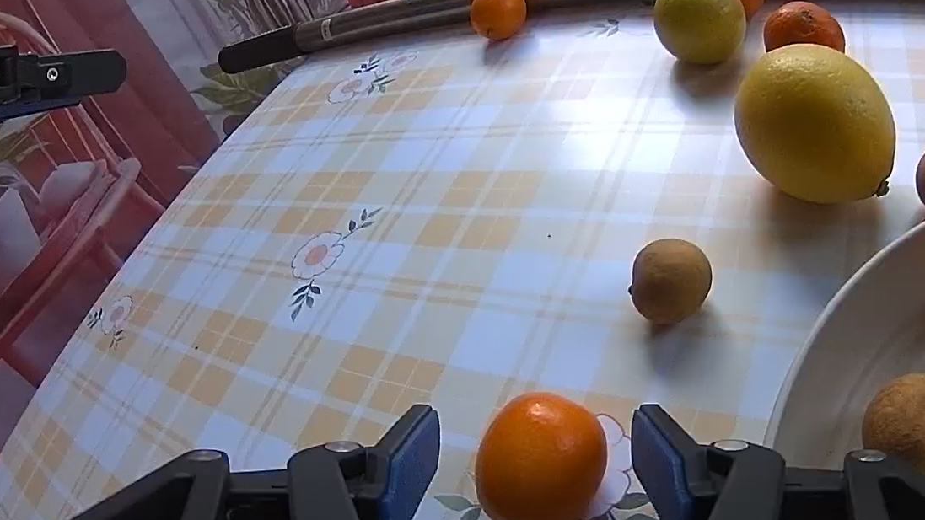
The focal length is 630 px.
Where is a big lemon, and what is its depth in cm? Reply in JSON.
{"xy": [812, 115], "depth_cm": 18.6}
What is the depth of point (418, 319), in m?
0.248
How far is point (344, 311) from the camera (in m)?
0.267
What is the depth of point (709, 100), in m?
0.281
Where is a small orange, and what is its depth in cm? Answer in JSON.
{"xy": [540, 465], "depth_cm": 15.5}
